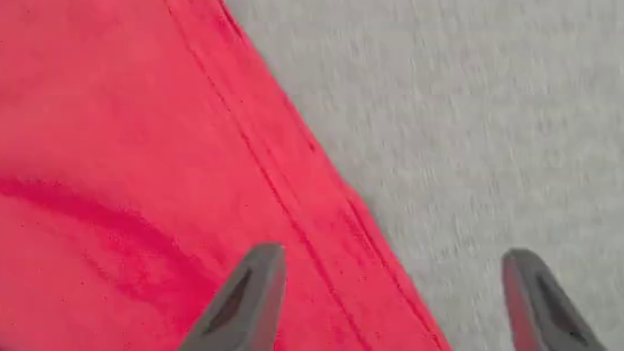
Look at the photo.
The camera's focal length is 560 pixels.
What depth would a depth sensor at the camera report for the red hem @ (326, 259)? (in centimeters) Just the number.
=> 16.0
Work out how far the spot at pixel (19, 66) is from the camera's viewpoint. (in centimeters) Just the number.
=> 23.7
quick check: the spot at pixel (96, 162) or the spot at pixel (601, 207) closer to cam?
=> spot at pixel (601, 207)
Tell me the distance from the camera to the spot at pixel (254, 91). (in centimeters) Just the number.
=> 18.8
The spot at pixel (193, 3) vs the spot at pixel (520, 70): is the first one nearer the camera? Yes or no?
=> no
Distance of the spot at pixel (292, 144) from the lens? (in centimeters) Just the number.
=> 17.7
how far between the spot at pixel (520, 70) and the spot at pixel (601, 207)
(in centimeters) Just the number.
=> 4.6
